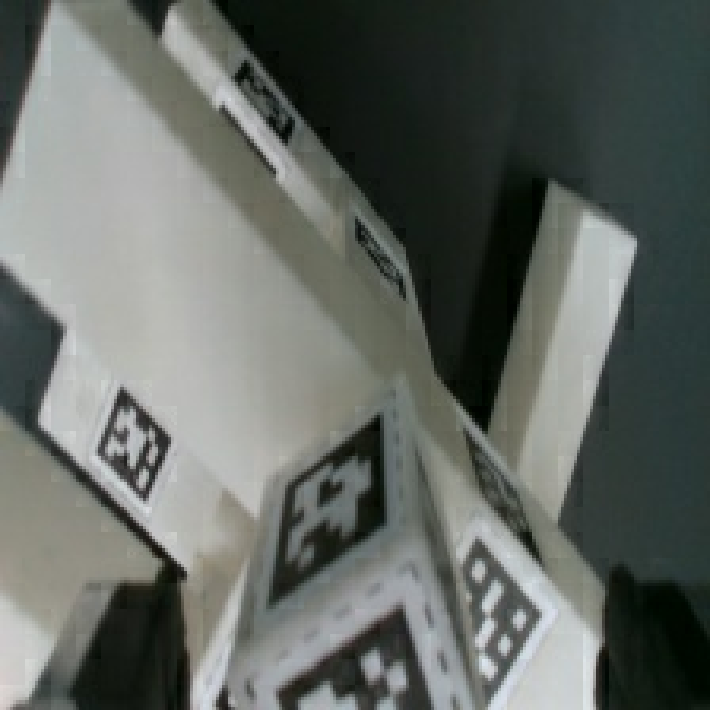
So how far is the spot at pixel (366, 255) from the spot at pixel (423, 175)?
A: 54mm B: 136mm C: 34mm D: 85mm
A
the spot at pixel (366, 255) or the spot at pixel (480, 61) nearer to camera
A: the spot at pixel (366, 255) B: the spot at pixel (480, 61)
A
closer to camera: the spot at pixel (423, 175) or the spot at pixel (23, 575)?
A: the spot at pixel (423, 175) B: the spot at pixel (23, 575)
B
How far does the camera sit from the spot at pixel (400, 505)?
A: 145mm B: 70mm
B
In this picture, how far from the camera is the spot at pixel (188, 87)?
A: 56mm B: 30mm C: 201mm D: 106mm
D
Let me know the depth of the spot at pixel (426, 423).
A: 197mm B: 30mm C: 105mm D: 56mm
C
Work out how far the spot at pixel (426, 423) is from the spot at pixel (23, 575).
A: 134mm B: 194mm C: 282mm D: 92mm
D
